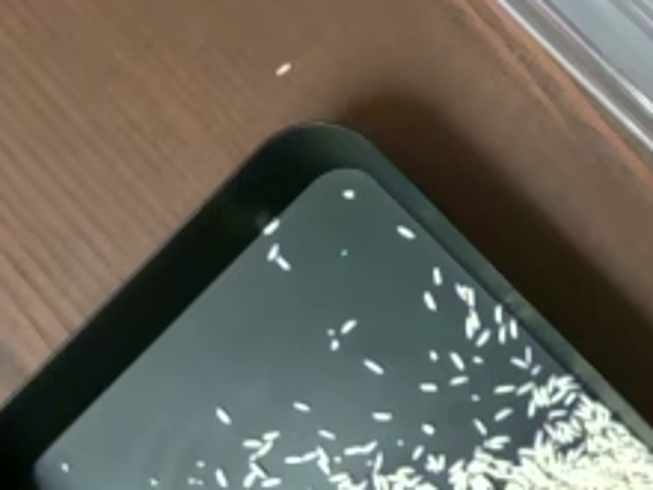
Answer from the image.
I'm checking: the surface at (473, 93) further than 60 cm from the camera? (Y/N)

N

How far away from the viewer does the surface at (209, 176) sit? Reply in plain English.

34.7 cm.

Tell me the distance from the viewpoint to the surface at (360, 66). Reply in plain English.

33.6 cm or so.

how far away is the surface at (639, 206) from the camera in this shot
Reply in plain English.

That's 31.3 cm.

